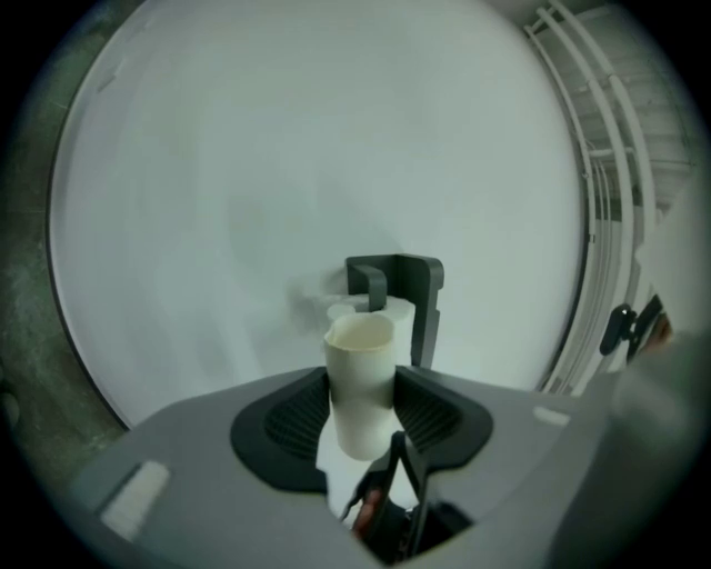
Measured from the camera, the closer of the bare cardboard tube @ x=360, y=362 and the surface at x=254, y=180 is the bare cardboard tube @ x=360, y=362.
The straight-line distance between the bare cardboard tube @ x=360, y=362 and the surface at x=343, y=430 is 2.6 inches.
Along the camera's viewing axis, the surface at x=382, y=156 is 8.0 inches out.
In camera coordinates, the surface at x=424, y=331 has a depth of 7.3 inches.
